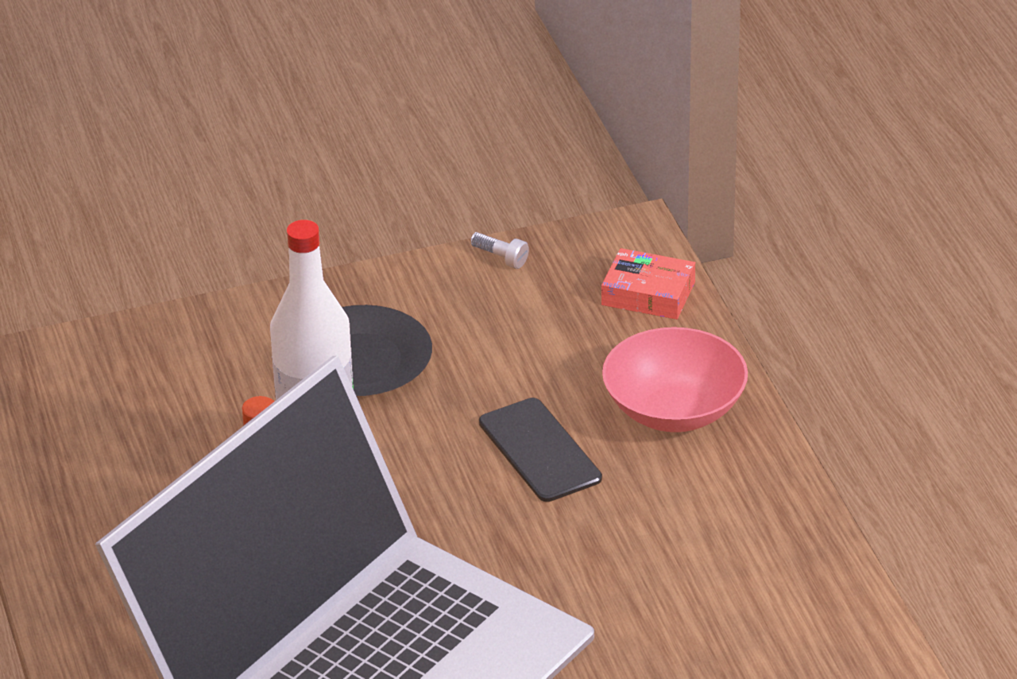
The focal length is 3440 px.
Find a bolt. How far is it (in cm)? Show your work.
Location: (503, 249)
Endpoints: (471, 238), (527, 257)
Size in pixels = sqrt((527 - 471)**2 + (257 - 238)**2) = 59 px
Physical size ~ 6.6 cm
Depth = focal length * physical size / size in pixels = 3440 * 6.6 / 59 = 384.8 cm
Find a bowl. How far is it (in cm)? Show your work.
Location: (674, 378)
Endpoints: (604, 380), (746, 380)
Size in pixels = 746 - 604 = 142 px
Physical size ~ 14.3 cm
Depth = focal length * physical size / size in pixels = 3440 * 14.3 / 142 = 346.4 cm
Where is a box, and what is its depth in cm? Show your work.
Location: (648, 283)
Endpoints: (606, 275), (690, 291)
Size in pixels = sqrt((690 - 606)**2 + (291 - 275)**2) = 86 px
Physical size ~ 8.9 cm
Depth = focal length * physical size / size in pixels = 3440 * 8.9 / 86 = 356.0 cm
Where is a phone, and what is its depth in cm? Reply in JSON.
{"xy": [540, 449], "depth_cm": 343.0}
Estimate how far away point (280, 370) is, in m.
3.311
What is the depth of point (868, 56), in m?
5.267
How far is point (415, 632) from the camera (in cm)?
322.3
